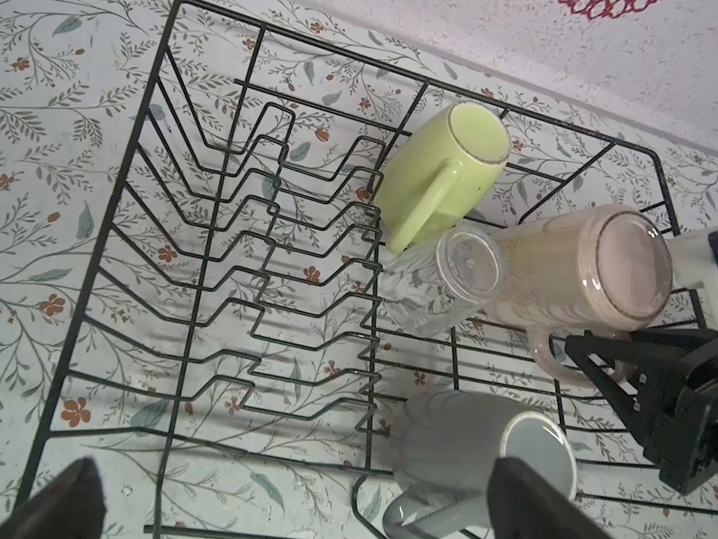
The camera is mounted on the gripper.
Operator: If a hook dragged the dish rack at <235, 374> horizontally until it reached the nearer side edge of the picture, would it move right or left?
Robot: left
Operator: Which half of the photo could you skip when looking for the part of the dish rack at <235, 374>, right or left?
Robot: right
